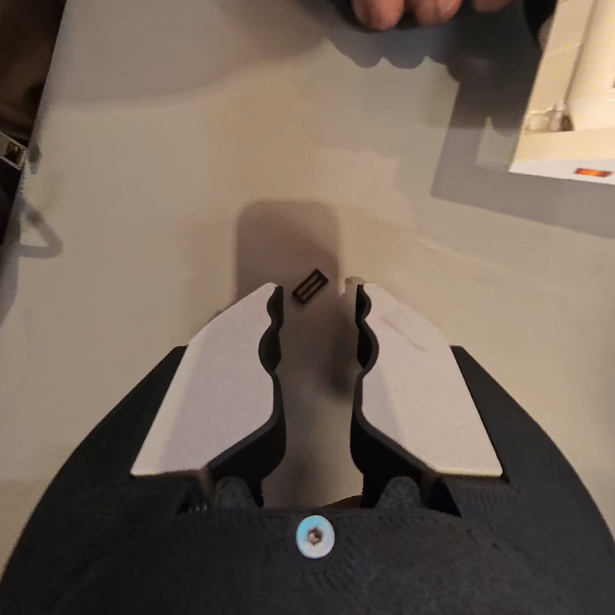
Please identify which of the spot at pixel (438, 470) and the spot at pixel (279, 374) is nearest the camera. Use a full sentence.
Measured from the camera, the closer of the spot at pixel (438, 470) and the spot at pixel (279, 374) is the spot at pixel (438, 470).
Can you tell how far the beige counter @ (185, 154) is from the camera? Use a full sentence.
The beige counter @ (185, 154) has a depth from the camera of 15.9 cm.
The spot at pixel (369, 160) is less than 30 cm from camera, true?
yes
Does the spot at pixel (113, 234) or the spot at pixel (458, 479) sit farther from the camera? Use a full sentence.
Given the spot at pixel (113, 234) and the spot at pixel (458, 479), the farther one from the lens is the spot at pixel (113, 234).
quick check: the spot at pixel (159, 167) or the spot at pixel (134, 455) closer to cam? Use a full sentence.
Between the spot at pixel (159, 167) and the spot at pixel (134, 455), the lens is nearest to the spot at pixel (134, 455).
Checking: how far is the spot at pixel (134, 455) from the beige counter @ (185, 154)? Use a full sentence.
A string stretched from the spot at pixel (134, 455) to the beige counter @ (185, 154) would measure 13.9 cm.
